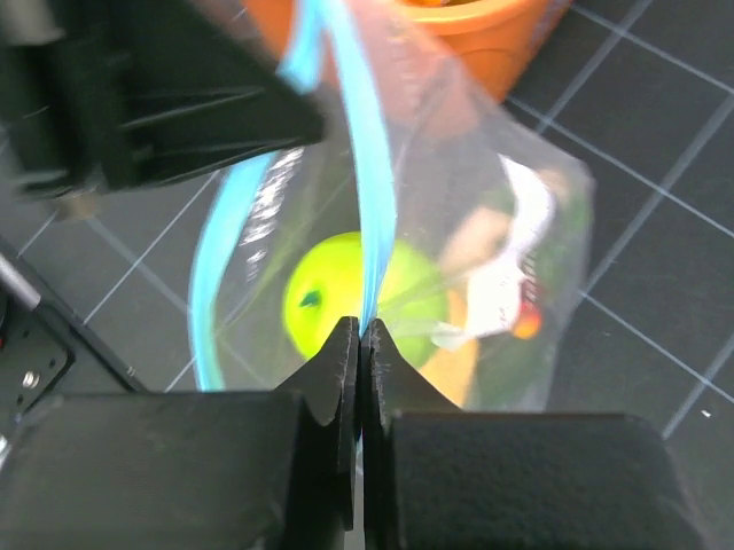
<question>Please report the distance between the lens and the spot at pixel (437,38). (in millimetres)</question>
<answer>242</answer>
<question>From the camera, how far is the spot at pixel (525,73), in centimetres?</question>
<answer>39.5</answer>
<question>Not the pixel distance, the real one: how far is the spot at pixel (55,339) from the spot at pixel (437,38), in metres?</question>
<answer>0.392</answer>
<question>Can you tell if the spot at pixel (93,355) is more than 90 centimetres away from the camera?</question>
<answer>no</answer>
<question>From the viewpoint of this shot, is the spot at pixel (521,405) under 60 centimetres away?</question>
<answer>yes</answer>
